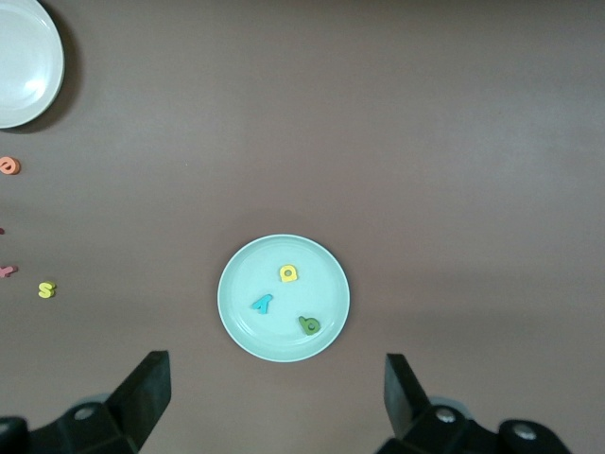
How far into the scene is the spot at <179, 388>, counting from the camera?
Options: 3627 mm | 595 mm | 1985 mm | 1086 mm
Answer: 595 mm
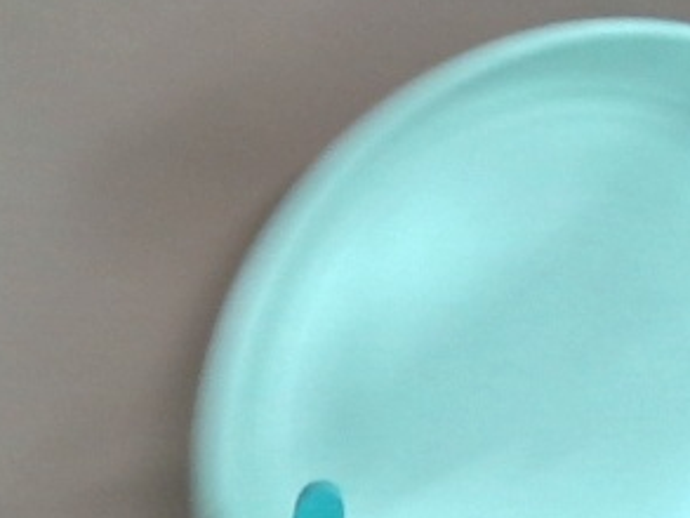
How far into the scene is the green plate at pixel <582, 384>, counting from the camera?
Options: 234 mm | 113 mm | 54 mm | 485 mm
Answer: 234 mm
